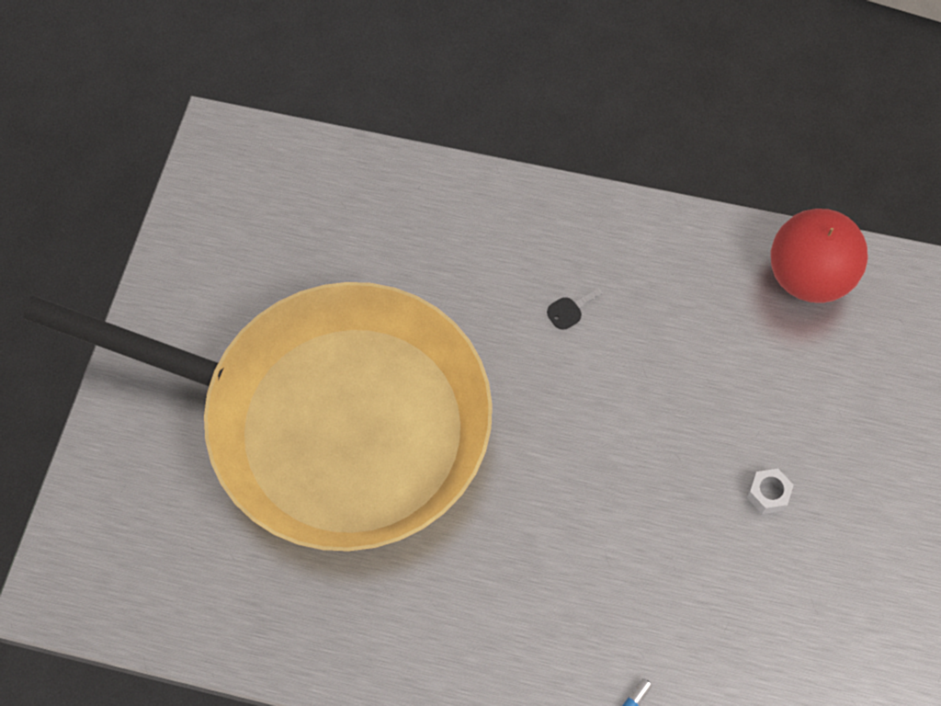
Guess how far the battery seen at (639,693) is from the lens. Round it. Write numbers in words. Forty-two inches.
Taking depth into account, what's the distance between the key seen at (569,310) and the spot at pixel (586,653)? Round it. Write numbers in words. Twelve inches.
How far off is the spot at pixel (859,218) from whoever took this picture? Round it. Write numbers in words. Seventy-seven inches.
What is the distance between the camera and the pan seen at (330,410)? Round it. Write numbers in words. Forty-six inches.
